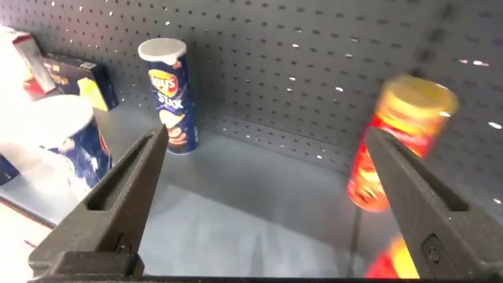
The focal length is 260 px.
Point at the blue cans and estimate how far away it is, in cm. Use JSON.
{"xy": [170, 93], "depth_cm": 41.6}
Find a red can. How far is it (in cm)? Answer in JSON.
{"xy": [367, 178], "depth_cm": 39.3}
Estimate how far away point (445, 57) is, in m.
0.313
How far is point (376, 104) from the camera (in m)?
0.384
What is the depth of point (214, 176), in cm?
48.2
